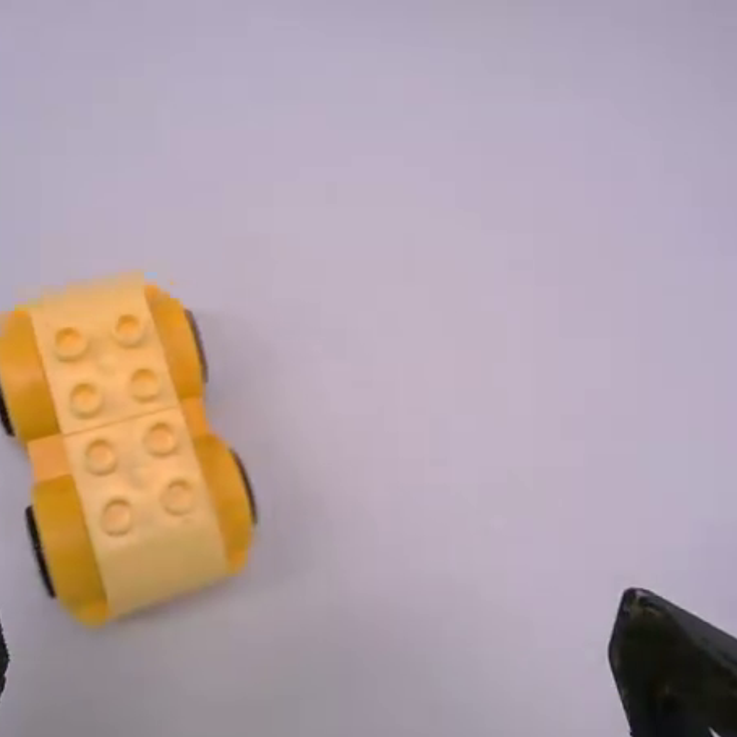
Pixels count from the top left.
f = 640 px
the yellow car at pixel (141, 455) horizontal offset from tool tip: Left 4.3 centimeters
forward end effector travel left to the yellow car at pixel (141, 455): 7.2 centimeters
